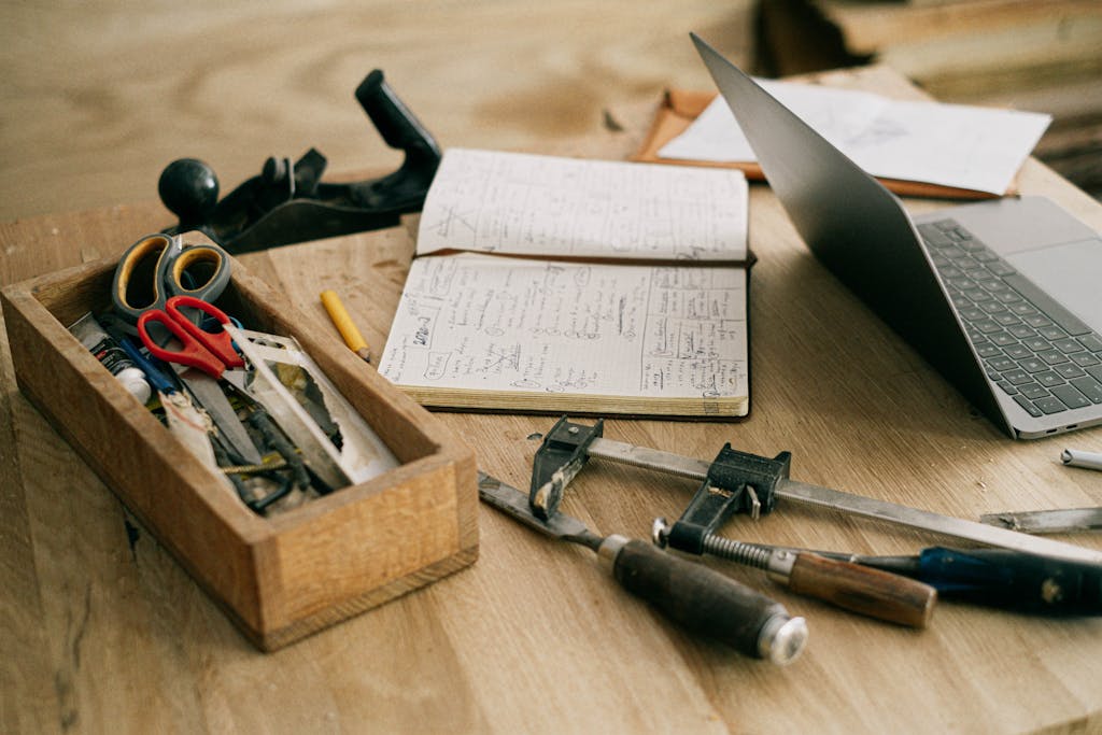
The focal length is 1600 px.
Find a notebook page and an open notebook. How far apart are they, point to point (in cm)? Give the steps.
Notebook page: pixel (570, 329), depth ~ 94.6 cm
Open notebook: pixel (578, 287), depth ~ 98.9 cm
Offset across the image ~ 2.7 cm
Depth offset = 98.9 - 94.6 = 4.3 cm
Distance = sqrt(offset across the image**2 + depth offset**2) = sqrt(2.7**2 + 4.3**2) = 5.1 cm
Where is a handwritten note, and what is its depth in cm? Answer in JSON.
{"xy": [884, 137], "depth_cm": 117.6}
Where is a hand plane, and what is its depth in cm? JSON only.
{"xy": [304, 188], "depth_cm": 111.6}
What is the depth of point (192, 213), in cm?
105.1
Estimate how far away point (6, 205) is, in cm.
151.5
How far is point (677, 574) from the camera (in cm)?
75.8
